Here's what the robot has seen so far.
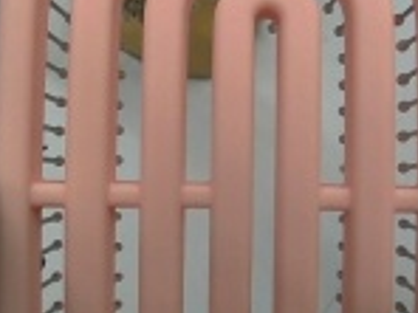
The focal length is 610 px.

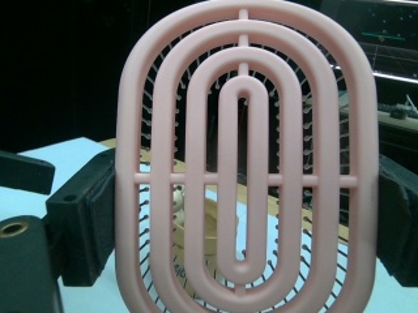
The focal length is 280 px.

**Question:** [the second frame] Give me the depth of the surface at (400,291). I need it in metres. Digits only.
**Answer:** 0.322

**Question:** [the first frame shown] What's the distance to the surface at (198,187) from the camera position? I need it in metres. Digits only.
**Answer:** 0.076

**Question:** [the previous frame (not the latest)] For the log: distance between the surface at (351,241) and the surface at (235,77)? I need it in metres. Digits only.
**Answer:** 0.025

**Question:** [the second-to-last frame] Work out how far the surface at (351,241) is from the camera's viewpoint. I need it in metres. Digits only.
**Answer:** 0.075

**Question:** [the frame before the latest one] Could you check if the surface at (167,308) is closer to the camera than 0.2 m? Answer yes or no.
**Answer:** yes

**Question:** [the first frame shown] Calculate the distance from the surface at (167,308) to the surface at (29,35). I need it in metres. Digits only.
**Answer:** 0.038

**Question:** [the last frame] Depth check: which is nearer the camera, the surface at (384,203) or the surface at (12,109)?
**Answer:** surface at (384,203)

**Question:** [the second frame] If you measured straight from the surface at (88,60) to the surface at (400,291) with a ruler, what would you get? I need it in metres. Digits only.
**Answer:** 1.401

